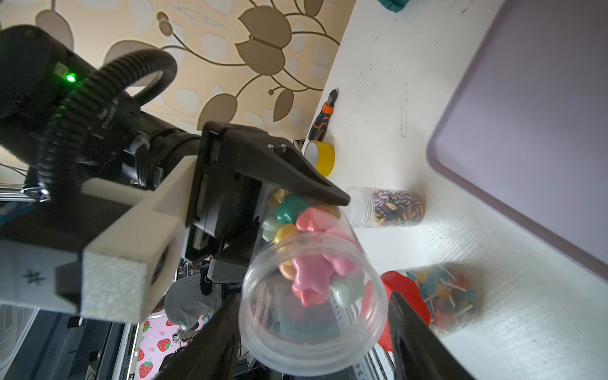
1. Where along the depth axis is the lilac tray at (518, 143), counting from the camera? Reply in plain English.
Looks like 23 cm.
2. Where along the depth axis is the jar at (378, 207), counting from the camera? Reply in plain English.
Looks like 29 cm.
3. Please report the left/right offset of the jar at (378, 207) from the gripper. Reply in plain English.
9 cm to the right, approximately.
4. Give me the in-plane correction for aiming the gripper at the lilac tray at (518, 143). Reply in plain English.
22 cm to the right and 2 cm up should do it.
